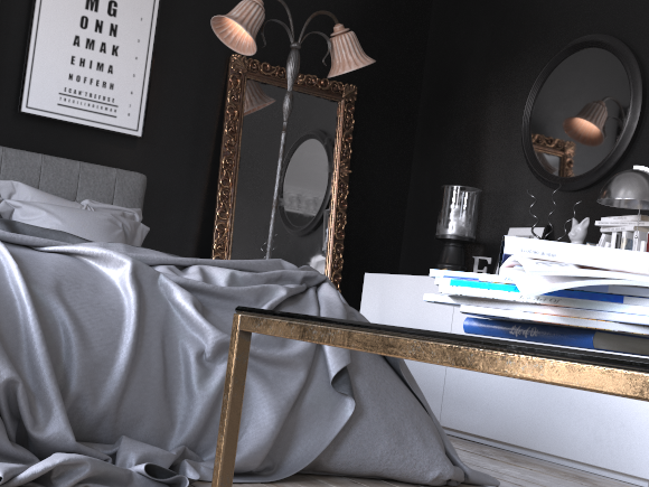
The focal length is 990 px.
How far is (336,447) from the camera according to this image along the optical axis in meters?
3.49

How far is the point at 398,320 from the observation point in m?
6.06

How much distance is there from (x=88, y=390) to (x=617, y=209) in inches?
140

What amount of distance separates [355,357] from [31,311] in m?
1.24

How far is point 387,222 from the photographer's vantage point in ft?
23.6

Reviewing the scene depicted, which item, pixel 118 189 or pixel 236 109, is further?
pixel 236 109

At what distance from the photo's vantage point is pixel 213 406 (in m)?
3.26

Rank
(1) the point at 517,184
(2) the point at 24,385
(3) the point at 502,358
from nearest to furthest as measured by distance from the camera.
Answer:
(3) the point at 502,358, (2) the point at 24,385, (1) the point at 517,184

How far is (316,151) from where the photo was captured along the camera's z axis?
6.79 metres

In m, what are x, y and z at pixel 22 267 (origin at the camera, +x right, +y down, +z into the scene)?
(-0.98, 0.08, 3.19)

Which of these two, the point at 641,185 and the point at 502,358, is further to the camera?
the point at 641,185

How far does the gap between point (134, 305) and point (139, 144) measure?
122 inches

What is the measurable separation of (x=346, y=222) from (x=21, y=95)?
2.33 metres

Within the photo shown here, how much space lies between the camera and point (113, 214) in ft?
18.1

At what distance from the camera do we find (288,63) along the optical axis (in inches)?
235

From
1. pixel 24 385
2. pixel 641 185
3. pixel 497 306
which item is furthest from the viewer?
pixel 641 185

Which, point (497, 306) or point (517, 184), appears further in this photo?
point (517, 184)

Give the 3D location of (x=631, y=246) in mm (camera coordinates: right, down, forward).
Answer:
(1535, 20, 5078)

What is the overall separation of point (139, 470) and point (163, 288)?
78 centimetres

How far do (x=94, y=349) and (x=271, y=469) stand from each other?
74 cm

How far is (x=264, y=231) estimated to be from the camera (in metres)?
6.52

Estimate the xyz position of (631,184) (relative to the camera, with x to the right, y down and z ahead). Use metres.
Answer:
(1.42, -0.27, 4.72)

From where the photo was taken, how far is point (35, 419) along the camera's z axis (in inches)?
112
